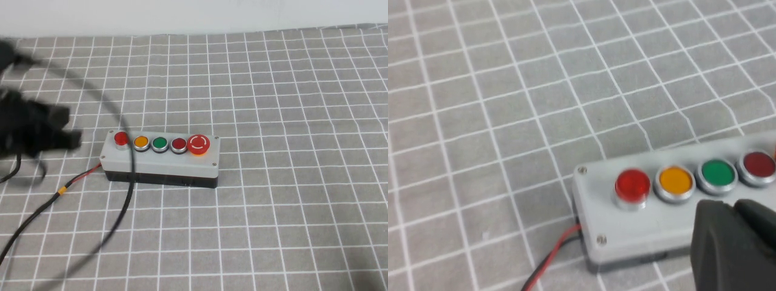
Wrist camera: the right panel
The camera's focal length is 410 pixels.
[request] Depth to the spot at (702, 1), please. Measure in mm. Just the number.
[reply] 531
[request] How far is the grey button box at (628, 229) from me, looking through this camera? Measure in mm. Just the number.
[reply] 294
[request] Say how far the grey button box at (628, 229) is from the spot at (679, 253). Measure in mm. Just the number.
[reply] 71
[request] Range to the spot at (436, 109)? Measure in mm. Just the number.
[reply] 426
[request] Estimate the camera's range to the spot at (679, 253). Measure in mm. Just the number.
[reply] 340
